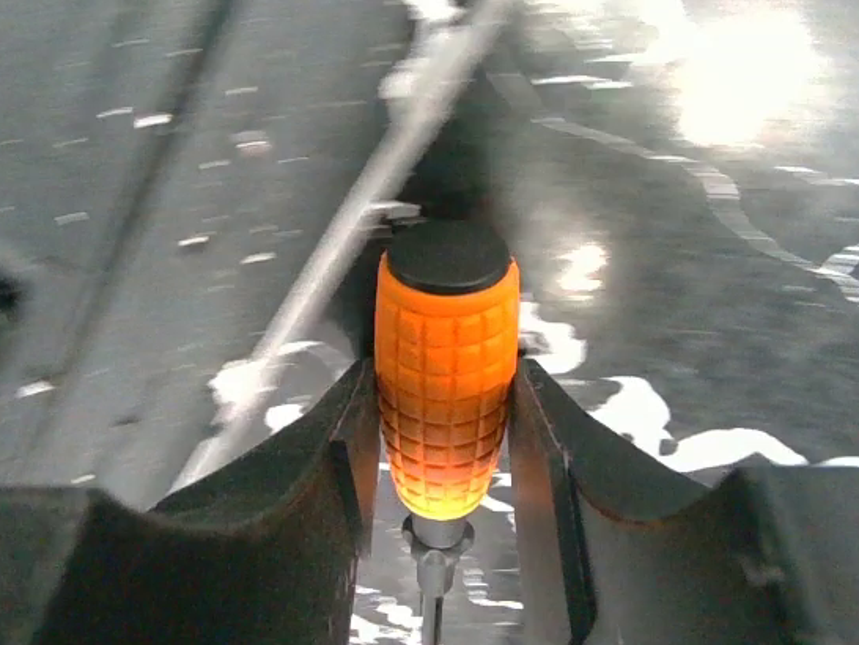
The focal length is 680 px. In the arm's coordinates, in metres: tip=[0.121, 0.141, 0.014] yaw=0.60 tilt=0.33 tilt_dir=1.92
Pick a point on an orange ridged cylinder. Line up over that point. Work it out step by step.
Orange ridged cylinder: pixel (447, 290)
Where the gripper would land: (447, 367)
Error right in the image: about -0.002 m
Error up in the image: about 0.033 m
Image right, in the arm's axes = (cos(yaw), sin(yaw)) = (cos(0.60), sin(0.60)) = (0.825, 0.565)
Image up, in the arm's axes = (-sin(yaw), cos(yaw)) = (-0.565, 0.825)
Move = error right * image right + error up * image up = -0.002 * (0.825, 0.565) + 0.033 * (-0.565, 0.825) = (-0.020, 0.026) m
Target = tip + move = (0.121, 0.141) + (-0.020, 0.026) = (0.101, 0.167) m
Length of the move = sqrt((-0.020)^2 + 0.026^2) = 0.033 m
Lined up before the move (within 0.02 m)? 0.033 >= 0.02, so no
